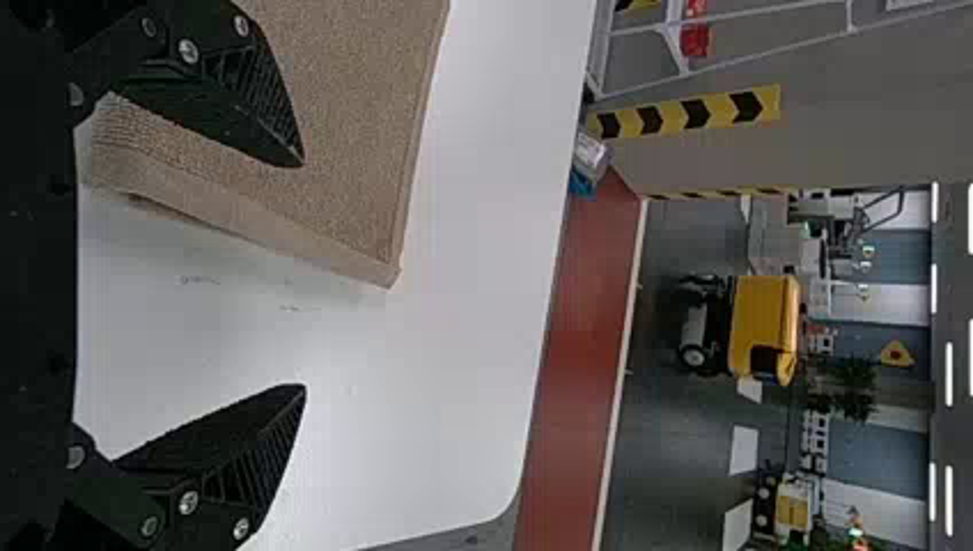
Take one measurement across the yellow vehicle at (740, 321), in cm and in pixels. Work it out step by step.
Actual size: about 73.2 cm
Edges: (740, 276), (740, 377)
Apparent size = 377 - 276 = 101 px
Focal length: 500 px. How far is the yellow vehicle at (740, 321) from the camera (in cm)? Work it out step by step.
Distance from the camera = focal length * actual size / apparent size = 500 * 73.2 / 101 = 362.4 cm
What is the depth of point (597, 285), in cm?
259.8
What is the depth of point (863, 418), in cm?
1192.7
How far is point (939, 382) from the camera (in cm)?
999.1
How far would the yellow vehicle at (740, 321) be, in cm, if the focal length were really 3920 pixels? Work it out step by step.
Distance from the camera = focal length * actual size / apparent size = 3920 * 73.2 / 101 = 2841.0 cm
